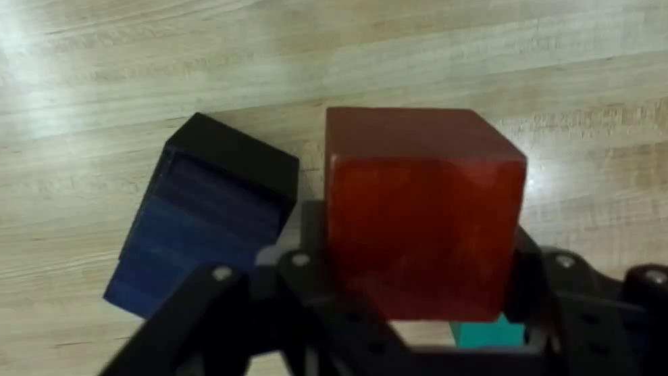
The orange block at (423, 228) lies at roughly 0.129 metres from the camera.
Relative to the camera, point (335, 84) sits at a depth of 0.277 metres.
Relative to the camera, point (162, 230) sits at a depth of 0.179 metres.
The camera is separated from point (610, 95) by 0.285 metres.
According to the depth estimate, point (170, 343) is 0.092 metres from the camera.
